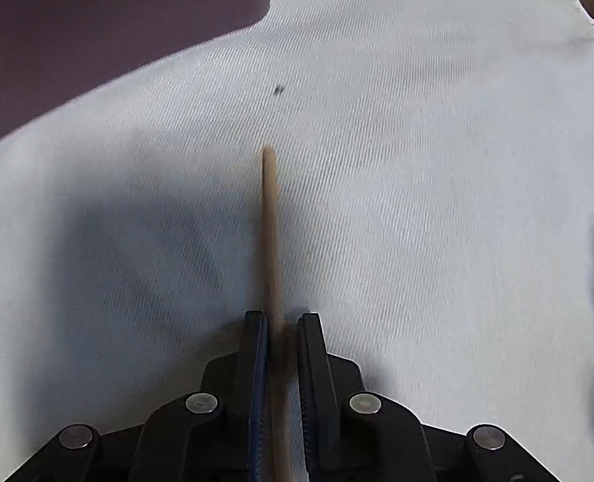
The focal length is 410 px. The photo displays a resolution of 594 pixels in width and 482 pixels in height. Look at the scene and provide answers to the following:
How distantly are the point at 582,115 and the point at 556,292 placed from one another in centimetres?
9.5

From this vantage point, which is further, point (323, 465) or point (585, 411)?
point (585, 411)

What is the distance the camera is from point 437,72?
155 mm

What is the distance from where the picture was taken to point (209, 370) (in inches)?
3.95

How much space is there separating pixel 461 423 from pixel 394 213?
77mm

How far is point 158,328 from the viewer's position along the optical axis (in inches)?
4.70

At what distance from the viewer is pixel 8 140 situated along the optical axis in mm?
130

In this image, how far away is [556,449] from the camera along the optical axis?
120 mm

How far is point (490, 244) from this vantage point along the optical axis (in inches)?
5.41

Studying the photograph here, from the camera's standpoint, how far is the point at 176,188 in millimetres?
131

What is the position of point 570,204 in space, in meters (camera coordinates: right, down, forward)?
(0.118, -0.014, 0.146)

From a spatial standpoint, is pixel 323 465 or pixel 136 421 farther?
pixel 136 421

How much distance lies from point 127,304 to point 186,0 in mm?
108

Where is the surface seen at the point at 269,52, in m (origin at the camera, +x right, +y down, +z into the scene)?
(-0.010, -0.075, 0.149)

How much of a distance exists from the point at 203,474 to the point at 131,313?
0.064 metres

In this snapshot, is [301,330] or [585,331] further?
[585,331]

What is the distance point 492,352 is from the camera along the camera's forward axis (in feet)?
0.419
